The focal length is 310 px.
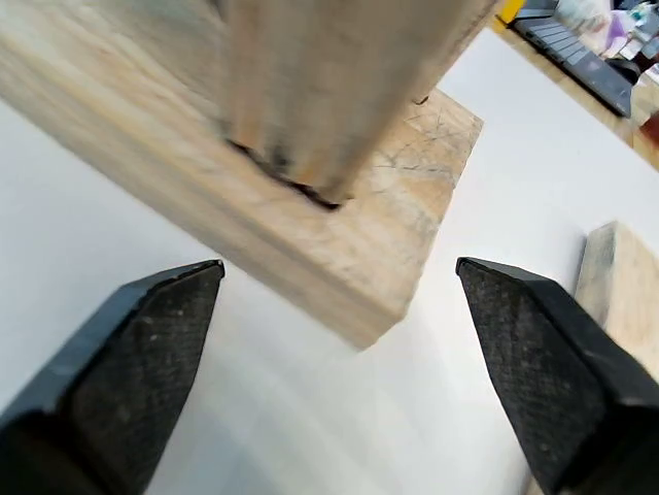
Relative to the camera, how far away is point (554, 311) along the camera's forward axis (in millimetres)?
61

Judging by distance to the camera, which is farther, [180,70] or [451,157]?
[451,157]

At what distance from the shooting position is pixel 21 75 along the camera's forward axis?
0.314 feet

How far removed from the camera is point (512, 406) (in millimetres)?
72

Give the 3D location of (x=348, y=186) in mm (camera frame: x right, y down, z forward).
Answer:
(3, -21, 92)

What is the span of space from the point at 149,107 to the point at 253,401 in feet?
0.30

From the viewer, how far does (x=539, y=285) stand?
0.07m

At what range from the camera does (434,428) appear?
10.5 cm

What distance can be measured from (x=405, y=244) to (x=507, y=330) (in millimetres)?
40

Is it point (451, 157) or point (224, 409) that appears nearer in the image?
point (224, 409)

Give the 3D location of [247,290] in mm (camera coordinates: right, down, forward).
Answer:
(-30, 11, 105)

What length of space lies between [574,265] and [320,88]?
18.6 centimetres

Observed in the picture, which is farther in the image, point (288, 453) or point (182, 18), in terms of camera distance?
point (182, 18)

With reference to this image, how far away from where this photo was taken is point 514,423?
7.1 centimetres

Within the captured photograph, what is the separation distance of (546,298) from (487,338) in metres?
0.03

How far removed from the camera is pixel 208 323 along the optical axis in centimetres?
9.2

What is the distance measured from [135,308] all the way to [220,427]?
0.04m

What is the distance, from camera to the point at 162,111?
0.10 m

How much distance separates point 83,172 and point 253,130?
0.06m

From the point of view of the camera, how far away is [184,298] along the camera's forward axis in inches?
3.01

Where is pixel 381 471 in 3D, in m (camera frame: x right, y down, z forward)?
(0.013, 0.063, 0.092)
